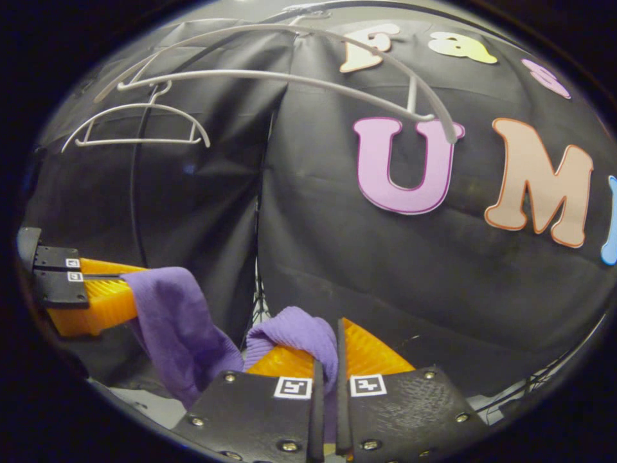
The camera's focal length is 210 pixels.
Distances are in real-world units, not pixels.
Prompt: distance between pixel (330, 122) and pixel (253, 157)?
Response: Approx. 12.1 in.

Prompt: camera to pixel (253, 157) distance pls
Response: Approx. 27.2 in.

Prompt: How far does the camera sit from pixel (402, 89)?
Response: Approx. 15.6 in.

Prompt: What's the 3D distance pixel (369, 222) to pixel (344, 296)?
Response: Approx. 11.0 in.

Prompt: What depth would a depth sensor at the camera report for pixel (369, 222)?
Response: Approx. 21.4 in.

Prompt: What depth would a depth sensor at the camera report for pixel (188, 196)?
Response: Approx. 22.5 in.

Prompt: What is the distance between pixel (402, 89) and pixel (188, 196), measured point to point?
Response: Approx. 29.0 in.

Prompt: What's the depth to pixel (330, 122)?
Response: Approx. 22.3 in.

